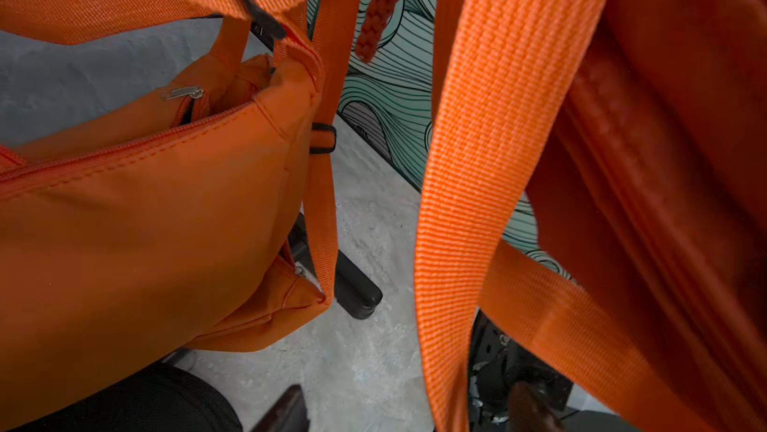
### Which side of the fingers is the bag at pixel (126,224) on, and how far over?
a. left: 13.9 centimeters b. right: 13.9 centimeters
a

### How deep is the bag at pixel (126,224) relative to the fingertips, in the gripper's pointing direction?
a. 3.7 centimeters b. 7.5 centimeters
b

